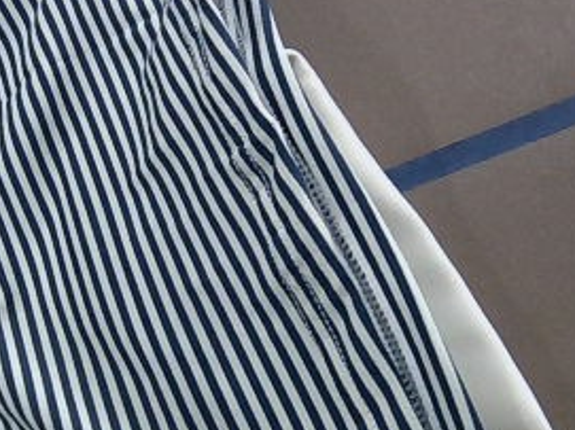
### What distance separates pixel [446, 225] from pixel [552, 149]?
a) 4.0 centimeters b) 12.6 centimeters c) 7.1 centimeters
a

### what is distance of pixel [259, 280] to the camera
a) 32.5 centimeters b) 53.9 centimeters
a

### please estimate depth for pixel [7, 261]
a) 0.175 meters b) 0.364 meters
b

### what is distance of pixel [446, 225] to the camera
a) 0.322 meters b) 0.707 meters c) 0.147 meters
a

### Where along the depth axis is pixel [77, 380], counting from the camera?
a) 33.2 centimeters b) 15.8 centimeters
a

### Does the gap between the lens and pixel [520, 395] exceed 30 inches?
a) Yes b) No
b

